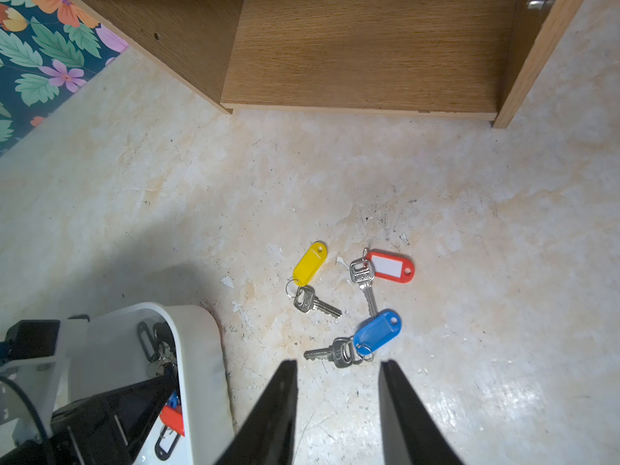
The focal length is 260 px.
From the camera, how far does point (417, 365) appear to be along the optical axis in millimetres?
226

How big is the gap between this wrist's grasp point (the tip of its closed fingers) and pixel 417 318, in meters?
0.164

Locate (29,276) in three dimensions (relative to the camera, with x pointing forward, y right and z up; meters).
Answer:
(0.486, -0.482, -0.071)

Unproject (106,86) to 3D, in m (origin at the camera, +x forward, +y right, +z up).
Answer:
(0.462, -0.343, 0.232)

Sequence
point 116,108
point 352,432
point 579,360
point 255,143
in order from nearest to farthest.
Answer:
1. point 579,360
2. point 352,432
3. point 255,143
4. point 116,108

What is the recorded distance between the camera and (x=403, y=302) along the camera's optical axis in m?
0.236

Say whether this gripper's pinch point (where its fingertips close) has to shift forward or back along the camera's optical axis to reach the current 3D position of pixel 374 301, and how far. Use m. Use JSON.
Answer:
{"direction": "forward", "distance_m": 0.150}

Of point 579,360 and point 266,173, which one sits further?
point 266,173

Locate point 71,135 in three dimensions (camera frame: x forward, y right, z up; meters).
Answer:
(0.485, -0.417, 0.159)

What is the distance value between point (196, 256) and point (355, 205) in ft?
0.693

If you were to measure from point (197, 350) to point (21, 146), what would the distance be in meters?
0.604

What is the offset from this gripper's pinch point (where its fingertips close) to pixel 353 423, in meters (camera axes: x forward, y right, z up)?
(0.147, 0.034, -0.116)

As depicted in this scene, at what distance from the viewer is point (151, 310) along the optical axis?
28.4cm

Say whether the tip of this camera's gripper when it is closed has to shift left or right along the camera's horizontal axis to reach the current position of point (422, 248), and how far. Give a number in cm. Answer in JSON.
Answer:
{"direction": "right", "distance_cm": 9.7}

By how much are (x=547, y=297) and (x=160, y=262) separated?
42.3cm

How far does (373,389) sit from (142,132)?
1.475 feet

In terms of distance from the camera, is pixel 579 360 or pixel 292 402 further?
pixel 579 360

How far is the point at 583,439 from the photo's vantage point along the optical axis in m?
0.178

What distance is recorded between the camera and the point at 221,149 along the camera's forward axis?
342 mm

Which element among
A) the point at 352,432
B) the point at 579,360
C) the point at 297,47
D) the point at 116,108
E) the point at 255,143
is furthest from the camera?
the point at 116,108

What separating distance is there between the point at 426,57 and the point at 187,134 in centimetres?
30.8

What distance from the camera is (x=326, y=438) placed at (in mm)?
252

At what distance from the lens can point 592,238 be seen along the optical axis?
187mm

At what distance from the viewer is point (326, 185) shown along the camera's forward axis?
0.915 ft

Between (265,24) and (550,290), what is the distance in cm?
38.0

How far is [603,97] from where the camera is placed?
192mm

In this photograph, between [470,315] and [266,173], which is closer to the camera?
[470,315]
